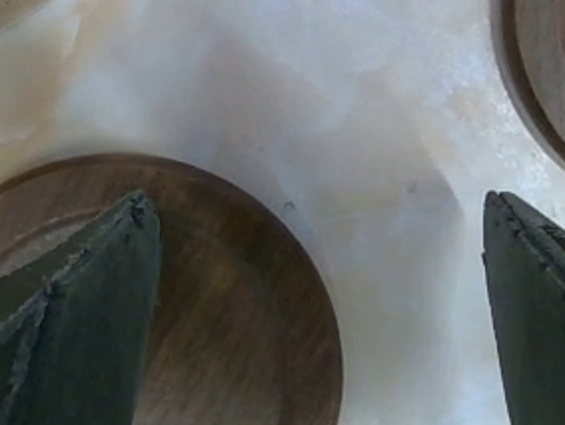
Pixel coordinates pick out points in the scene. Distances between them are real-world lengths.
The estimated distance from the spot at x=154, y=182 to the spot at x=456, y=52 is 0.067 metres.
The estimated distance from the spot at x=402, y=108 to the spot at x=212, y=224 is 0.045 metres.
The estimated distance from the spot at x=322, y=166 to the spot at x=134, y=384 is 0.057 metres.
The photo places the spot at x=312, y=156 at a depth of 0.161 metres.
Relative to the camera, the spot at x=134, y=384 sits at a depth of 0.134 metres.
